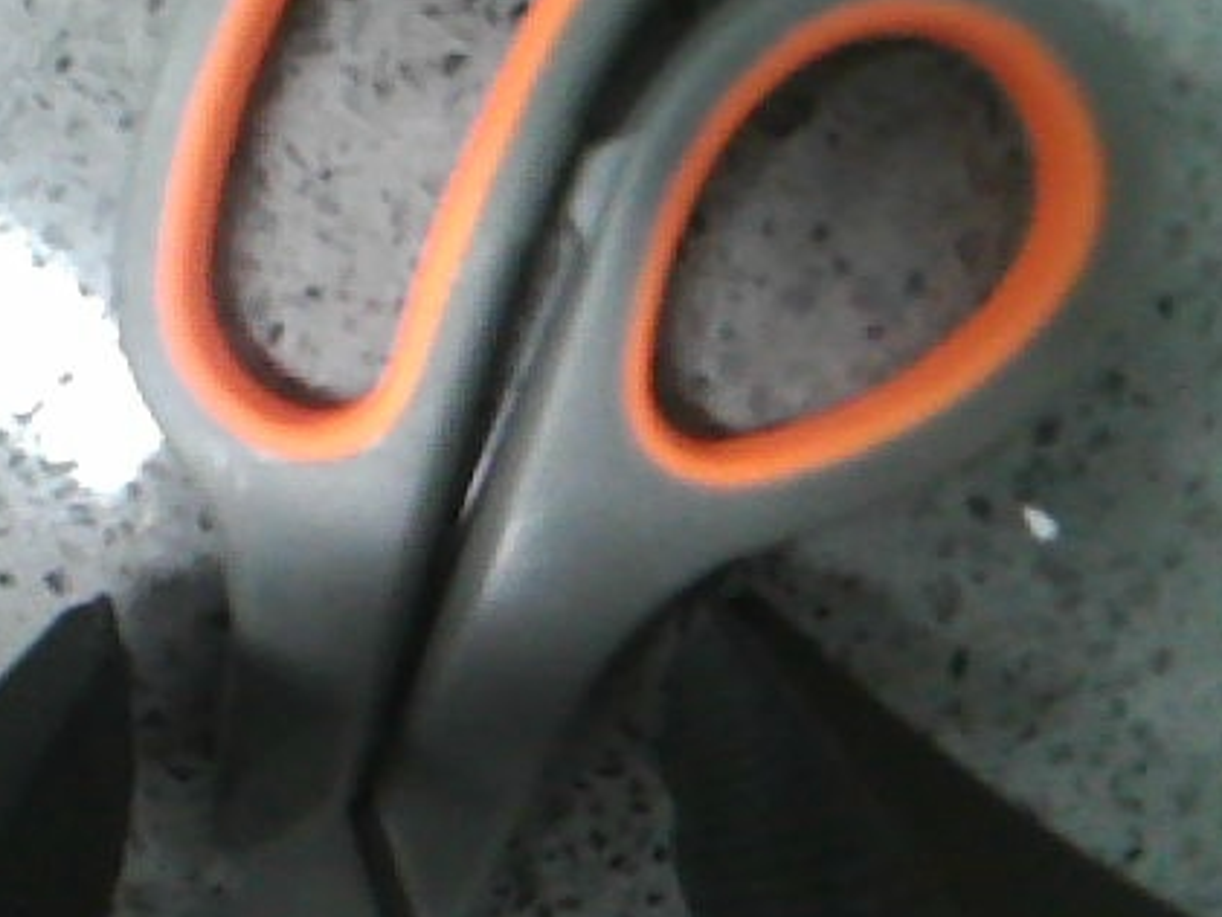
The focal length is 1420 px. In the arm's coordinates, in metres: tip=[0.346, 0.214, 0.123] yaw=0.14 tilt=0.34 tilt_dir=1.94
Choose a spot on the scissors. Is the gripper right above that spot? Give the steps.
Scissors: pixel (433, 602)
Spot straight below the gripper: (422, 698)
Error right in the image ≈ 0.001 m
Error up in the image ≈ 0.009 m
Image right, in the arm's axes = (cos(yaw), sin(yaw)) = (cos(0.14), sin(0.14)) = (0.990, 0.140)
Image up, in the arm's axes = (-sin(yaw), cos(yaw)) = (-0.140, 0.990)
Move = error right × image right + error up × image up = 0.001 × (0.990, 0.140) + 0.009 × (-0.140, 0.990) = (0.000, 0.009) m
New position = tip + move = (0.346, 0.214) + (0.000, 0.009) = (0.346, 0.223) m
Distance to move = √(0.000² + 0.009²) = 0.009 m
Lined up (within 0.02 m)? 0.009 < 0.02, so yes
